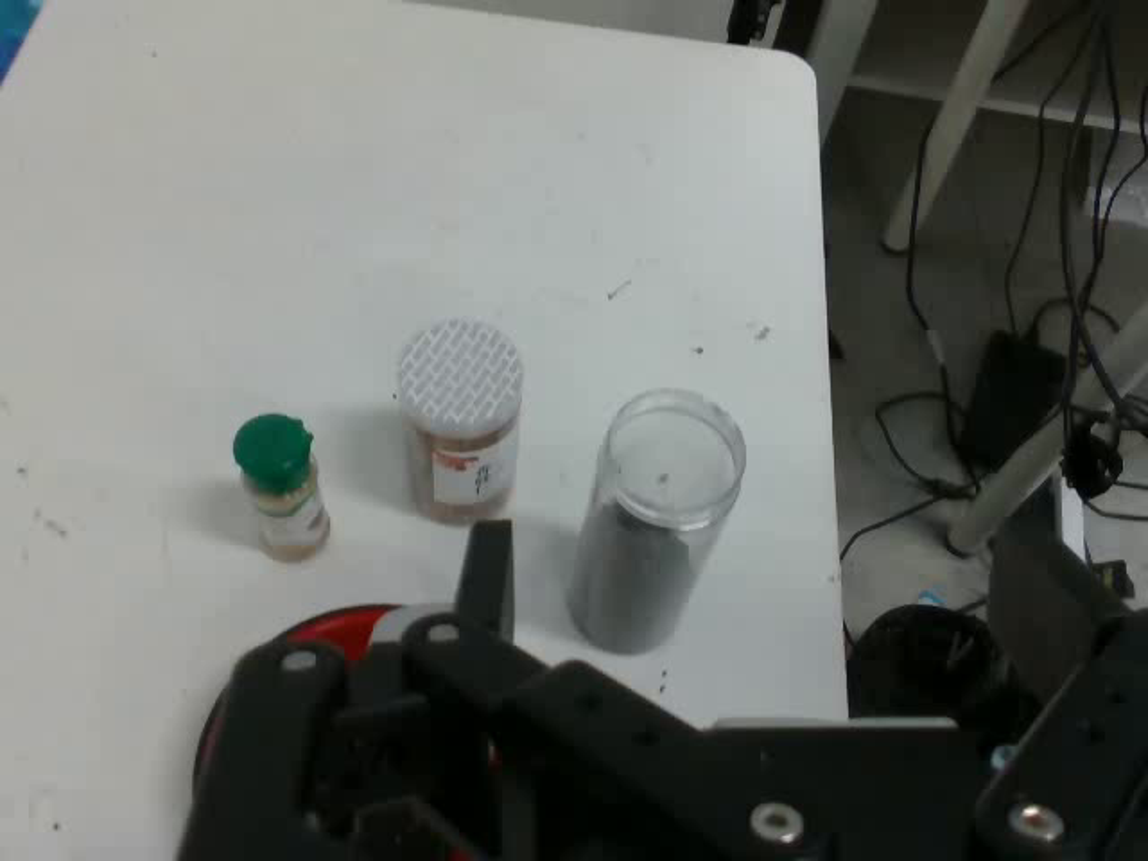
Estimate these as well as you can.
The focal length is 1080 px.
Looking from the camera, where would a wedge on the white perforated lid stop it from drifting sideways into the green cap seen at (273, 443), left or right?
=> left
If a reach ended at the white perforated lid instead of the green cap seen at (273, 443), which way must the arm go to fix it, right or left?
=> left
